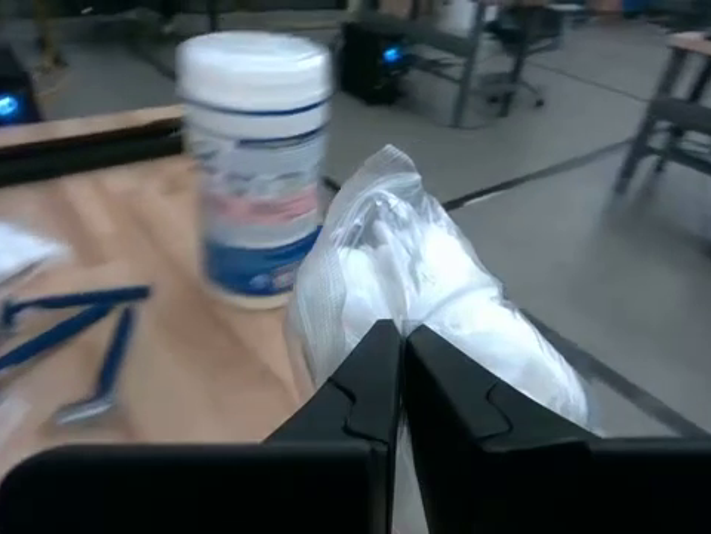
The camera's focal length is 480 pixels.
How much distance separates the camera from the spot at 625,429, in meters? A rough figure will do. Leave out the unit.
1.42
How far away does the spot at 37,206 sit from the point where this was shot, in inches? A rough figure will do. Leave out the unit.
21
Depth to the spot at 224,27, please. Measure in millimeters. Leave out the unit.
4521
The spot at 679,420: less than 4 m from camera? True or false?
True.
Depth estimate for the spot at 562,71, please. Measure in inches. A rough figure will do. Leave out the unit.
179
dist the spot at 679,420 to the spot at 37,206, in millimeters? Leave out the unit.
1728
